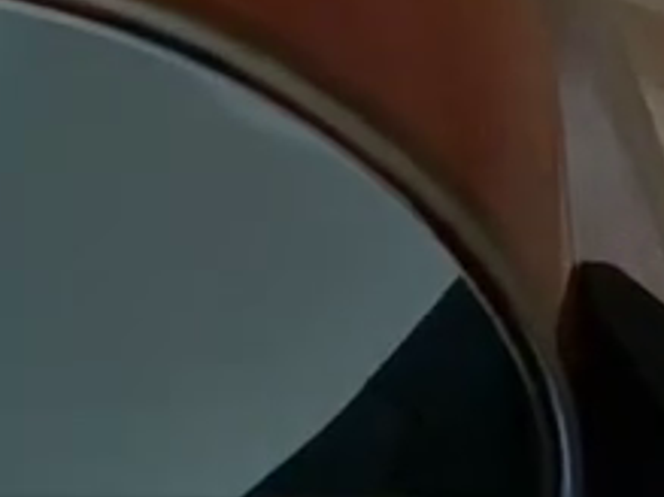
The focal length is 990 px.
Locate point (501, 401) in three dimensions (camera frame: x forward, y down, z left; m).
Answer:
(0.074, 0.011, -0.013)

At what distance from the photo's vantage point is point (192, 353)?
0.141 metres

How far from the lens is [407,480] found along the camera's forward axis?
0.205 ft

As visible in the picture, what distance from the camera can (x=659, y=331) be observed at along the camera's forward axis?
0.275 feet

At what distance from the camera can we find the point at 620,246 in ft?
0.647

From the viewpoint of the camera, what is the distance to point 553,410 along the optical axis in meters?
0.086

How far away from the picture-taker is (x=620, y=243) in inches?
7.75

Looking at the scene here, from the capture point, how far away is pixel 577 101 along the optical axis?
187mm

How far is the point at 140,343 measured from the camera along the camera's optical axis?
0.142 metres

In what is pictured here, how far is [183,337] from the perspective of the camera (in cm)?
14.1

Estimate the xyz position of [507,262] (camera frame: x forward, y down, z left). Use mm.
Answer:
(83, 1, -15)
